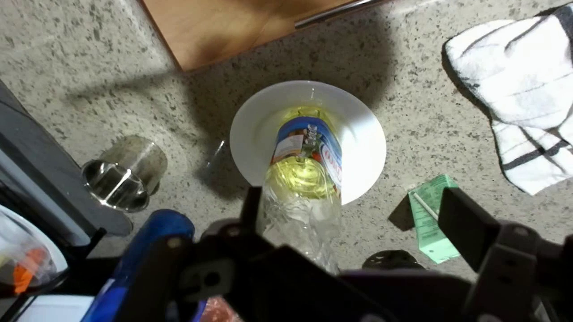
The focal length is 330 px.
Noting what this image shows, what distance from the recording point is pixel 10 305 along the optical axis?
61.2 cm

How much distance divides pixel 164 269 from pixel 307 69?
0.356m

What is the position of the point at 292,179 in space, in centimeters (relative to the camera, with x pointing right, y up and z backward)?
(0.3, -1.8, -34.6)

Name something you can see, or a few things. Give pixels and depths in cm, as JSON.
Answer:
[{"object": "white plate", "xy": [250, 133], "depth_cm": 47.5}]

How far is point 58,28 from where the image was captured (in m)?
0.431

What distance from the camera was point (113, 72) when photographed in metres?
0.458

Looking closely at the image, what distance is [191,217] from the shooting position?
2.062 ft

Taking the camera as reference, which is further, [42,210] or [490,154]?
[42,210]

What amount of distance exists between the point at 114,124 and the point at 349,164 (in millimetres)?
369

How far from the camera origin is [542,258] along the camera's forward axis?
11.0 cm

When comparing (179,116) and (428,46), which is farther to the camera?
(179,116)

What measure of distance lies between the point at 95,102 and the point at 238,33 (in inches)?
10.17

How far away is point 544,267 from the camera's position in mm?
113

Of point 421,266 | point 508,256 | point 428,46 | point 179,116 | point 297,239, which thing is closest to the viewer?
point 508,256

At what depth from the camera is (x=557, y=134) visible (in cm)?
39.2

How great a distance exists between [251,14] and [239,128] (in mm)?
152

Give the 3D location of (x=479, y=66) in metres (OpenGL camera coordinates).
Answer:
(0.205, 0.102, -0.354)

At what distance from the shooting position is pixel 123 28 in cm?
41.7
